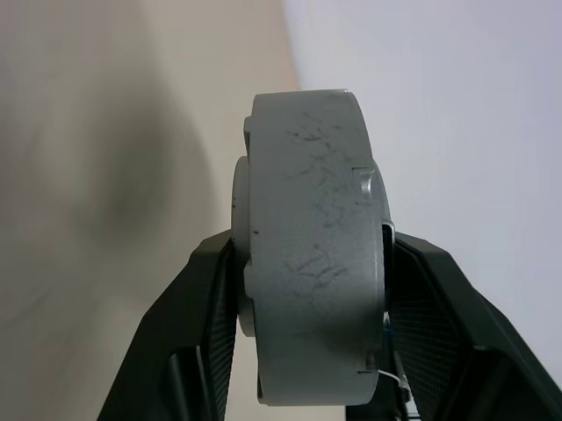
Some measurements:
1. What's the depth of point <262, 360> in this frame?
Approx. 7.8 cm
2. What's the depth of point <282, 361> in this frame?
Approx. 7.9 cm
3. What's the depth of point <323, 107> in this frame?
Approx. 9.2 cm
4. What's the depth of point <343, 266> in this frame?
Approx. 7.2 cm
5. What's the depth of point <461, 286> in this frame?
Approx. 6.8 cm
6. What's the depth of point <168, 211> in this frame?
Approx. 14.4 cm
